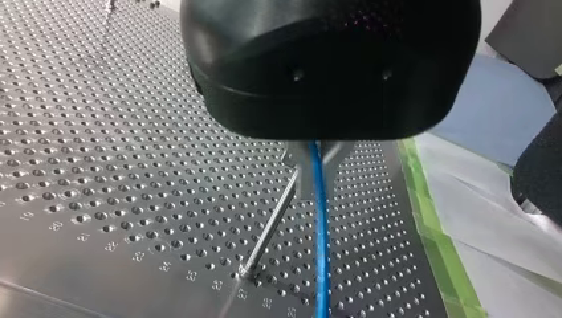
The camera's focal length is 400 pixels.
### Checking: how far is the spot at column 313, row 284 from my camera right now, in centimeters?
approx. 33.9 centimeters

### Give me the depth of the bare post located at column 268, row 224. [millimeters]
approx. 296 millimeters

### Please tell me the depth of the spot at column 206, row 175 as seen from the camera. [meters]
approx. 0.404 meters

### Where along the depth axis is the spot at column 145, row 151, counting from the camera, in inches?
approx. 15.6 inches

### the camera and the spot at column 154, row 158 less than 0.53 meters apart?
yes

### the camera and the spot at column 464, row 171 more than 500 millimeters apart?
yes

